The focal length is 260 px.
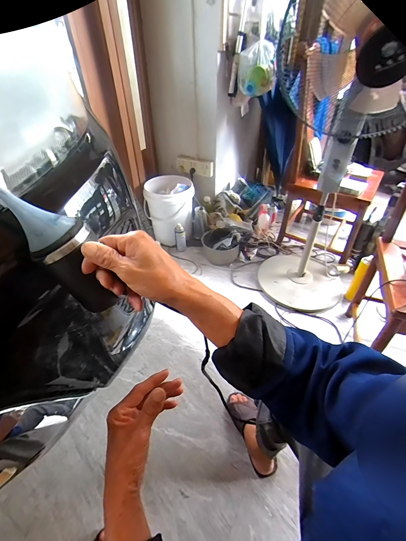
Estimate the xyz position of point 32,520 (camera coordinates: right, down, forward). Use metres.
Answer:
(-0.468, 0.685, 0.715)

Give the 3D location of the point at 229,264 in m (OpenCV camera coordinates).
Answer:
(0.147, -0.034, 1.453)

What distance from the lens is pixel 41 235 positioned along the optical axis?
0.33 meters

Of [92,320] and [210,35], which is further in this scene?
[210,35]

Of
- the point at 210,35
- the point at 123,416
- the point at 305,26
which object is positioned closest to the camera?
the point at 123,416

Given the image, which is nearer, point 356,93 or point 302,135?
point 356,93

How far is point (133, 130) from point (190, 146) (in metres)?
0.36

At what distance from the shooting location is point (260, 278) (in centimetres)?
140.0

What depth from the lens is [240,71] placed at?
4.046 feet

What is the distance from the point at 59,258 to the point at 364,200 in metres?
1.36

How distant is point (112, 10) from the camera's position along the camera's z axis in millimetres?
1069

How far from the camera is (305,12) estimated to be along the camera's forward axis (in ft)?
4.31

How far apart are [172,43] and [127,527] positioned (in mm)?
1695

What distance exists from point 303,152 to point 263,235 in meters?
0.55

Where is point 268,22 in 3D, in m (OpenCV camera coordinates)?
(0.283, -1.067, 1.123)

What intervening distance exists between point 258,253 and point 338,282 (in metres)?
0.46

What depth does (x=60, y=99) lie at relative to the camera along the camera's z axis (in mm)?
448

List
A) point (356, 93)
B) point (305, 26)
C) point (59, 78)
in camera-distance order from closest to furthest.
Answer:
point (59, 78), point (356, 93), point (305, 26)

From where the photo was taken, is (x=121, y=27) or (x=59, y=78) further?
(x=121, y=27)

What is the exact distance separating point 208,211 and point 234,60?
751 millimetres

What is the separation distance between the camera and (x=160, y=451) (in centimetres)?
84.1

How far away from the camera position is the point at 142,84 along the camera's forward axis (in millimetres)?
1361

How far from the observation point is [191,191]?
1560 mm
